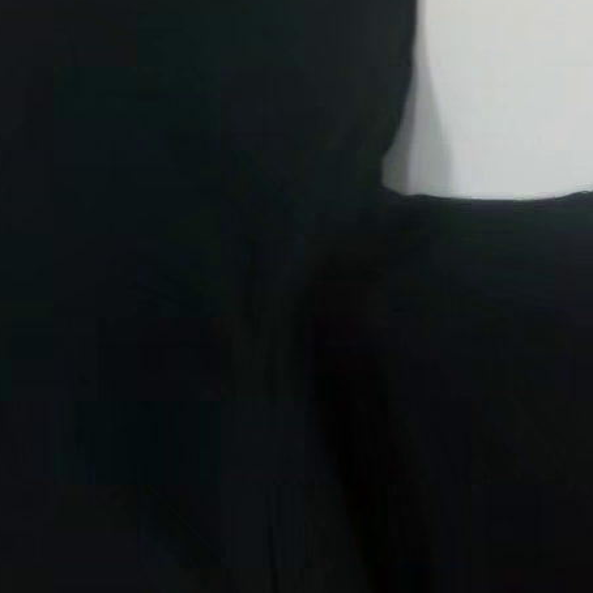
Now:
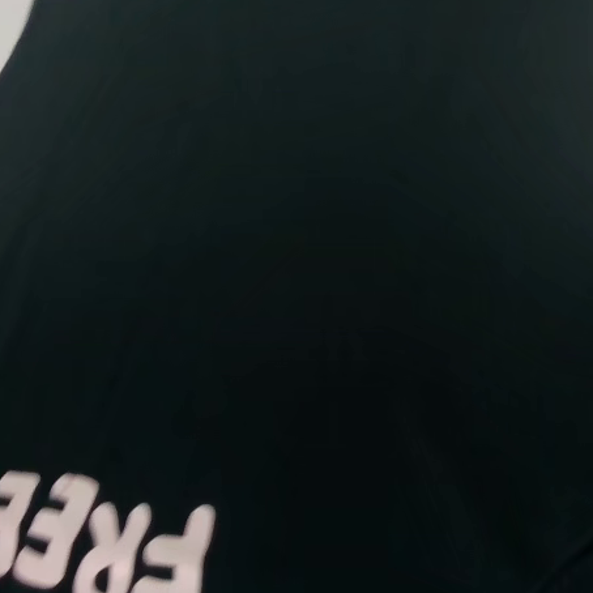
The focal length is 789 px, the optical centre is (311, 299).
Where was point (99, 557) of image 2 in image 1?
out of view
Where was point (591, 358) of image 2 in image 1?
[340, 67]
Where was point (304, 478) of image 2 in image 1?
[66, 261]
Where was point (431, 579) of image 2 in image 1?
[198, 328]
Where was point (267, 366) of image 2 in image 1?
[17, 155]
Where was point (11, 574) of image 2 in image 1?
out of view
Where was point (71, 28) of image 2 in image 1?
out of view
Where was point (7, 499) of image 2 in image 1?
out of view
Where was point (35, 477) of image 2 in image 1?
out of view
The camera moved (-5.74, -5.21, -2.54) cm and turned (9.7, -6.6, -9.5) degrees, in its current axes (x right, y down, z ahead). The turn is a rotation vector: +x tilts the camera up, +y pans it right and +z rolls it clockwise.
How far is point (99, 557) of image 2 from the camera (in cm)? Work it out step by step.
Match in image 1: out of view, so can't triangulate
Depth by eye ≈ 37.2 cm
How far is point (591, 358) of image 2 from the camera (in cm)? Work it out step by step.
Match in image 1: (340, 67)
Lens distortion: small
Corrected for the turn = (340, 67) rotated by (-9.7, 6.6, 9.5) degrees = (455, 219)
Disparity in y = 219 - 358 = -139 px
Pixels from centre = 219 - 299 = -80 px
Depth = (focal length * move down - pixels from centre * move ahead) / disparity = (789 * (-5.21) - (-80) * (-2.54)) / (-139) = (-4110.69 - 203.2) / (-139) = -4313.89 / (-139) = 31.0 cm
